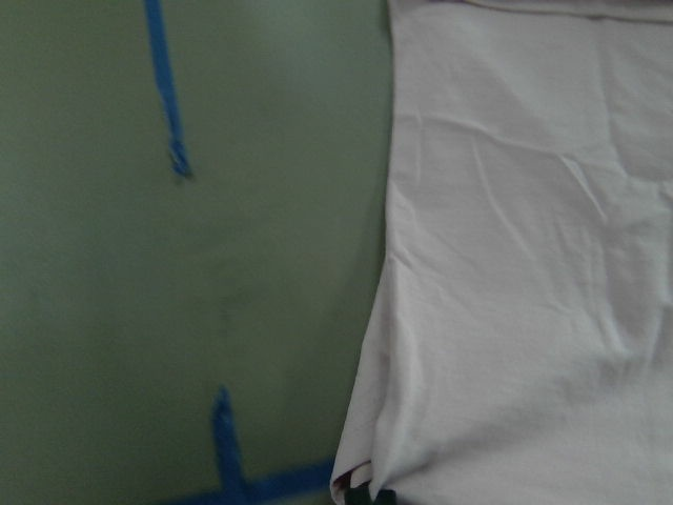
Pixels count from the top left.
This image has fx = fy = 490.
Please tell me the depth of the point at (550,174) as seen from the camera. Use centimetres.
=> around 24.2 cm
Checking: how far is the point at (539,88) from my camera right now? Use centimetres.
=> around 25.9 cm
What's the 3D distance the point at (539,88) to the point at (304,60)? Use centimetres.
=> around 13.1 cm
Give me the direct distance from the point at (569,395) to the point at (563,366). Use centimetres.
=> around 1.2 cm
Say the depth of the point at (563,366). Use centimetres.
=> around 20.7 cm
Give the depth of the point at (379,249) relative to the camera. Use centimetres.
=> around 23.6 cm
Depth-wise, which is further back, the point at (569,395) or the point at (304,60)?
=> the point at (304,60)
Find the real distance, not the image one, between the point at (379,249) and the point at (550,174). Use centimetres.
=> around 9.3 cm
